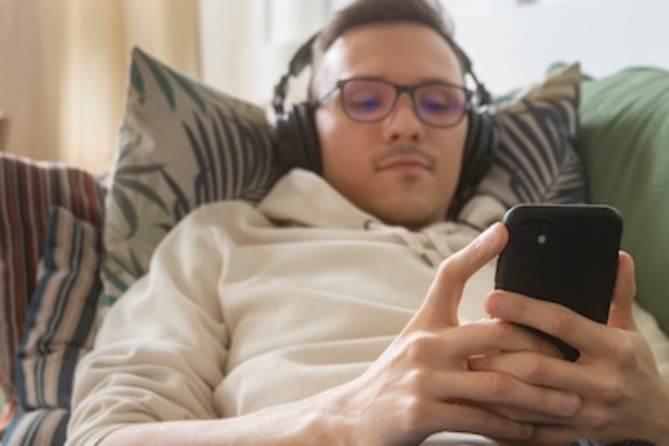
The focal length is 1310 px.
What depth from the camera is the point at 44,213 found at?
1765 mm

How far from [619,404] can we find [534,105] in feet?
2.35

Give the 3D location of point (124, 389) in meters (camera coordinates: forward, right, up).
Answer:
(1.26, -0.20, -0.16)

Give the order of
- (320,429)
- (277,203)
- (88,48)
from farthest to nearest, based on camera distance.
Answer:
(88,48)
(277,203)
(320,429)

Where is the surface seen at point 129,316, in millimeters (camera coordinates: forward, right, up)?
(1432, -225, -103)

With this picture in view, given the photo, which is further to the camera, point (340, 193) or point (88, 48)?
point (88, 48)

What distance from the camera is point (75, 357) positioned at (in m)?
1.65

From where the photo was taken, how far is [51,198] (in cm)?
178

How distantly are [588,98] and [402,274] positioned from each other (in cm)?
49

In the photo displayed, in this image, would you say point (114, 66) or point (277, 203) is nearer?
point (277, 203)

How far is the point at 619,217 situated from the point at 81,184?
38.5 inches

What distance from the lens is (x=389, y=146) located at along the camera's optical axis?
157 centimetres

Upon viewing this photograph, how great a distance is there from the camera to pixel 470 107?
5.41ft

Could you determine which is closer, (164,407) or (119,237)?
(164,407)

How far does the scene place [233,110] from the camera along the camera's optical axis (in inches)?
69.2

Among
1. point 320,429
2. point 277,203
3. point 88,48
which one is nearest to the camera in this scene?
point 320,429

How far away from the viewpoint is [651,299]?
1.41 metres

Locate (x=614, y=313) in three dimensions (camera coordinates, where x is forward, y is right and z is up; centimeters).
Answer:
(112, 24, -8)

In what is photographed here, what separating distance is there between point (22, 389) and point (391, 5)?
668 mm

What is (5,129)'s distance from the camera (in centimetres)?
300

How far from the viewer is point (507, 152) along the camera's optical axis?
1.71 m

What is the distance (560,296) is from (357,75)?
643 mm

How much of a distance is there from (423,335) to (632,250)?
0.47 metres
